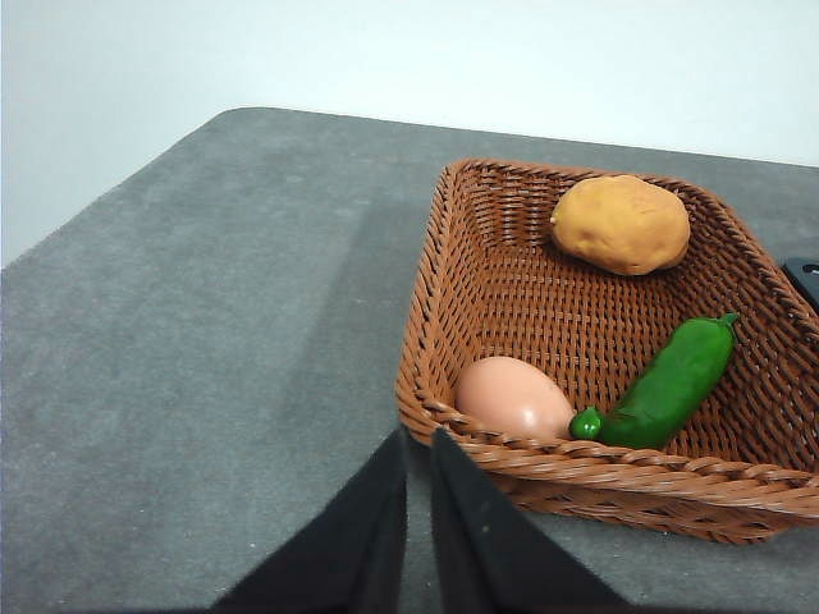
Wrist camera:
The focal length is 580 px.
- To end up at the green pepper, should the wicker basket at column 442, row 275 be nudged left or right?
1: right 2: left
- 1
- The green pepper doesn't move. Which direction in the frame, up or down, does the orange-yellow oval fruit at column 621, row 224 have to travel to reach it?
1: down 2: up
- 1
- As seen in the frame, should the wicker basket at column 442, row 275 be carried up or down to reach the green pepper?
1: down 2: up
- 1
